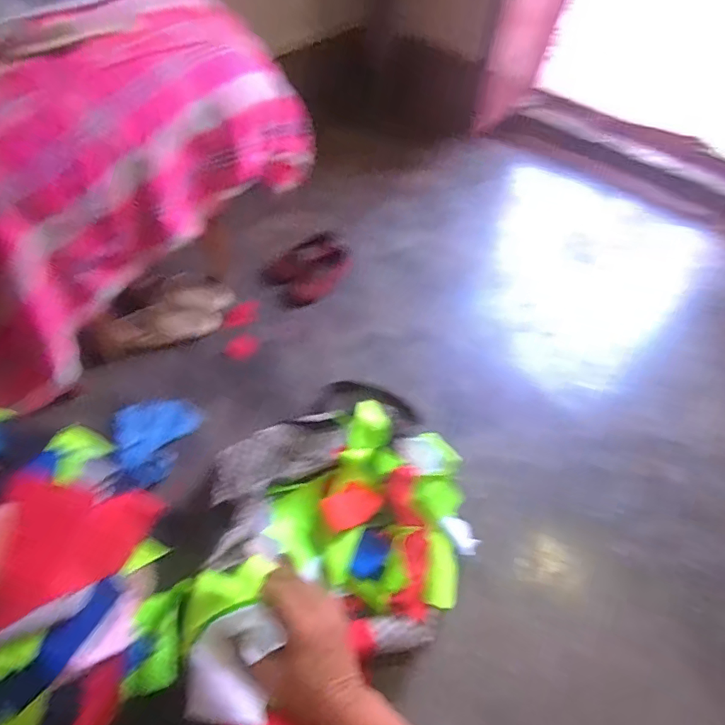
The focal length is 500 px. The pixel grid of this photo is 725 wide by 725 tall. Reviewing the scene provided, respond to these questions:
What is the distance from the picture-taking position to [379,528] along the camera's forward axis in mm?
903

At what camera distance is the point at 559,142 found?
5.517ft

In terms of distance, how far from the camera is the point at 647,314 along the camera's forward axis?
1599 millimetres

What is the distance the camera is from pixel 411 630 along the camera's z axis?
818mm

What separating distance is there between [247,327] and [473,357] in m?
0.552

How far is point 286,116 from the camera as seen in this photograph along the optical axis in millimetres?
1003

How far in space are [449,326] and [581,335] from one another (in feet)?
1.183

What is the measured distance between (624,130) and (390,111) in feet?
2.517

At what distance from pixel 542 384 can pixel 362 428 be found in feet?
1.614

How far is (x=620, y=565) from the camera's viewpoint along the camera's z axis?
948 mm

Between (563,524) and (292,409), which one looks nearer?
(563,524)

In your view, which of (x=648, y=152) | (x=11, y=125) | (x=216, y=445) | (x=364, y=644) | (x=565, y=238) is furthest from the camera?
(x=565, y=238)

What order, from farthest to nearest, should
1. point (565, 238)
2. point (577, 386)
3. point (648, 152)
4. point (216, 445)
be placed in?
point (565, 238)
point (648, 152)
point (577, 386)
point (216, 445)

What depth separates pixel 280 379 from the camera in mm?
1157

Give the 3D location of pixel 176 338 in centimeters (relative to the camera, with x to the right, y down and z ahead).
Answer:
(-41.0, -5.3, 111.1)

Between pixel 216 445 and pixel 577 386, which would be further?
pixel 577 386

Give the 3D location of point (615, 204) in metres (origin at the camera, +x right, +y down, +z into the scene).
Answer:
(0.842, -0.525, 1.678)

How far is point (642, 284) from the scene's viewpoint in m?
1.685

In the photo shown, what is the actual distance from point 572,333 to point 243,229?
3.112 feet

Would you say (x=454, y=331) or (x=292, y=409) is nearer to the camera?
(x=292, y=409)

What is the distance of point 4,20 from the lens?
2.162 feet

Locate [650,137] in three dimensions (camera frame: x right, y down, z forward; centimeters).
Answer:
(93.2, -72.8, 163.0)

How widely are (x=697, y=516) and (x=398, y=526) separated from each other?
2.109 feet
